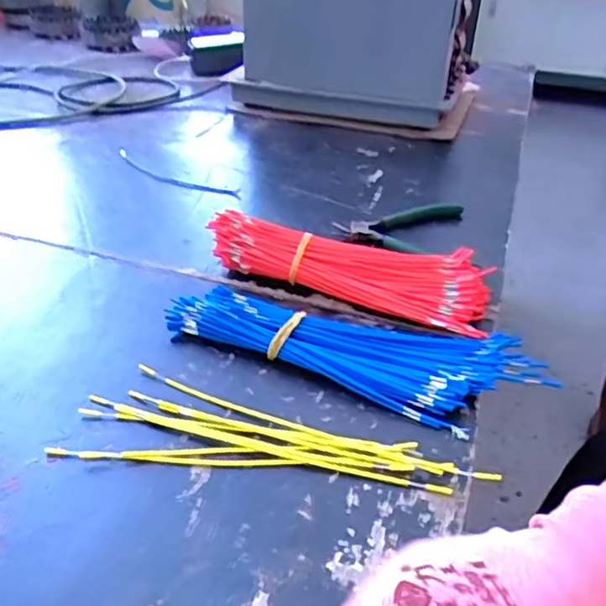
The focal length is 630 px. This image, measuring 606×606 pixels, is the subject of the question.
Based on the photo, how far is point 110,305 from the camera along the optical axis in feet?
1.773

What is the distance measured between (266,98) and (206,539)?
28.90 inches

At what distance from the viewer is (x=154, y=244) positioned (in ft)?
2.051

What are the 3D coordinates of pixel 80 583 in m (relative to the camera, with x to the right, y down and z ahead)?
(-0.120, 0.151, 0.337)

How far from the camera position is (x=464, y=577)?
0.236 metres

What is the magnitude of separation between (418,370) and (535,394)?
84.7 cm

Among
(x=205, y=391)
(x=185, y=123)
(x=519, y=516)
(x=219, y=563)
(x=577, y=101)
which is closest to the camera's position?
(x=219, y=563)

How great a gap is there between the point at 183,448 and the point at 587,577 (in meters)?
0.258

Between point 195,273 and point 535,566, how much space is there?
415 millimetres

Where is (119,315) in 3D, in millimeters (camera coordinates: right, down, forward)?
(-155, 10, 529)

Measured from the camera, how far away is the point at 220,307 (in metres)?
0.500

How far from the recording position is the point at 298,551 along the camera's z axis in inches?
13.82

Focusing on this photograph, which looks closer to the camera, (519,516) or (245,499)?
(245,499)

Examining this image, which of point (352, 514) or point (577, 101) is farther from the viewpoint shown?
point (577, 101)

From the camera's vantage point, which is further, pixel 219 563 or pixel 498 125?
pixel 498 125

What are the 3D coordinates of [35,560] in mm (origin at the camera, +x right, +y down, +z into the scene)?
(-149, 143, 348)

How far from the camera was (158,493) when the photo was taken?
0.386 meters

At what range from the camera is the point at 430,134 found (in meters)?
0.875

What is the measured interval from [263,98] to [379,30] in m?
0.249

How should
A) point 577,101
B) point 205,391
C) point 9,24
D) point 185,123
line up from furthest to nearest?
point 577,101, point 9,24, point 185,123, point 205,391

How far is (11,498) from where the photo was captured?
380 millimetres

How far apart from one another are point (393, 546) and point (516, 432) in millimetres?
888

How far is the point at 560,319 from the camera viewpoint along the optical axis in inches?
57.38
